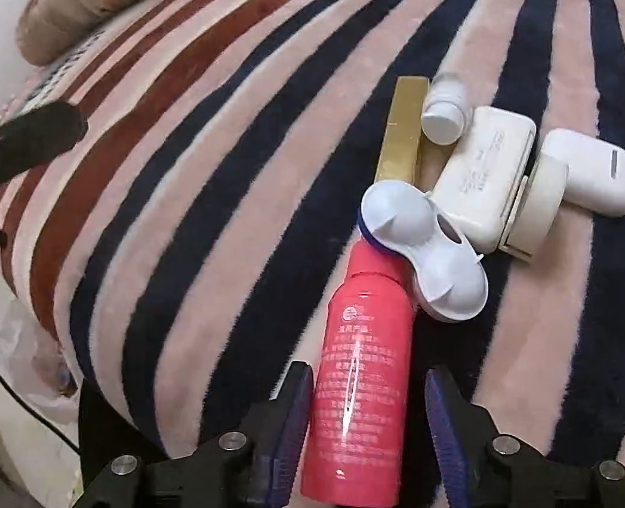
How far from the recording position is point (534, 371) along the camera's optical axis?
114 mm

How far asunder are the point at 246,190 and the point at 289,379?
0.403 feet

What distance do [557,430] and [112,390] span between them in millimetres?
217

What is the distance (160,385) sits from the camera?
6.43 inches

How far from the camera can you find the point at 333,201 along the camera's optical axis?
18.1 centimetres

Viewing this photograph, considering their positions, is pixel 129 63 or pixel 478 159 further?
pixel 129 63

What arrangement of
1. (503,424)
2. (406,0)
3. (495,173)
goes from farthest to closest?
1. (406,0)
2. (495,173)
3. (503,424)

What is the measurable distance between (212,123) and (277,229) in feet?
0.383

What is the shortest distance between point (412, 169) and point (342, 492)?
134 mm

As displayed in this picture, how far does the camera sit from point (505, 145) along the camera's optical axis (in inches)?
5.97

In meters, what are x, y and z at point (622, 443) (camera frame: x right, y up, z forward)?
(0.115, -0.071, 0.087)

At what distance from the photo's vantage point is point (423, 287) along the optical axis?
0.123 m

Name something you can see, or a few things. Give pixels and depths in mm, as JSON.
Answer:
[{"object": "small white jar", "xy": [446, 113], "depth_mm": 152}, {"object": "striped blanket", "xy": [174, 208], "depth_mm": 213}, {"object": "white flat case", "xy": [485, 172], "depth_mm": 148}, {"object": "gold bar-shaped box", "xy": [401, 131], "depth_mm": 172}, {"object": "white earbud-style case", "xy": [595, 169], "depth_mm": 129}, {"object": "white two-cup holder", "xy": [425, 250], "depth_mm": 126}]

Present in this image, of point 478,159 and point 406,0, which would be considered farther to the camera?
point 406,0

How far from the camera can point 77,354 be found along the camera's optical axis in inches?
7.77

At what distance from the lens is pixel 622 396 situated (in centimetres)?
9.6

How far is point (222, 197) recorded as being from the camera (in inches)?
8.06

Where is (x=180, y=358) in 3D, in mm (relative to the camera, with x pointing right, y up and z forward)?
(-65, -49, 166)
